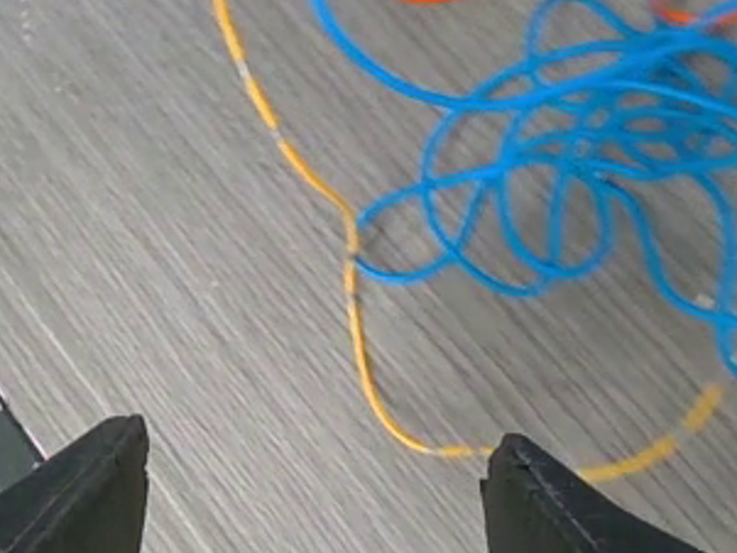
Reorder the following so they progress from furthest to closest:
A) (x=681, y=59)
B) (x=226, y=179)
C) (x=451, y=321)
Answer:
(x=226, y=179) → (x=451, y=321) → (x=681, y=59)

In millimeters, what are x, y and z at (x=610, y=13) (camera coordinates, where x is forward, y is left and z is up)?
(207, -51, 55)

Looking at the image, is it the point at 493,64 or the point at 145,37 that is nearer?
the point at 493,64

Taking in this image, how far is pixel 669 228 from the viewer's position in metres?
0.20

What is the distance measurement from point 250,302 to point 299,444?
3.9 centimetres

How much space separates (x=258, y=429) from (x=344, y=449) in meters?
0.03

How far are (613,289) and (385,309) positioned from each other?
0.05m

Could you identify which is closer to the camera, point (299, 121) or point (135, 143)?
point (299, 121)

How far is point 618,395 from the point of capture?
21.2cm

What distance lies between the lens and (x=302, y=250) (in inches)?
9.49

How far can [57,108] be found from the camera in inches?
10.58

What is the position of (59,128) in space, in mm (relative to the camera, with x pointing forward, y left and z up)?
(269, 87, 42)

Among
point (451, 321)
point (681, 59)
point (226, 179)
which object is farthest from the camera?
point (226, 179)

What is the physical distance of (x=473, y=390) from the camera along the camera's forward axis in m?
0.23

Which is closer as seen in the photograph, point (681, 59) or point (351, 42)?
point (681, 59)

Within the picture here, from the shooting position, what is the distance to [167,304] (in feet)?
0.85

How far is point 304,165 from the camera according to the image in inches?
9.40

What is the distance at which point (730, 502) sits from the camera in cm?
20.4

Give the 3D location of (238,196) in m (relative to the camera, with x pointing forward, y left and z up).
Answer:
(0.247, 0.033, 0.020)

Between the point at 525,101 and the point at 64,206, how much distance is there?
13.4 cm

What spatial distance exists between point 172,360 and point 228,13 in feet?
0.30

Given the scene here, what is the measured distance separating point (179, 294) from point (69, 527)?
15.4 cm

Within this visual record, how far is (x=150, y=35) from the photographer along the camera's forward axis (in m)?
0.25
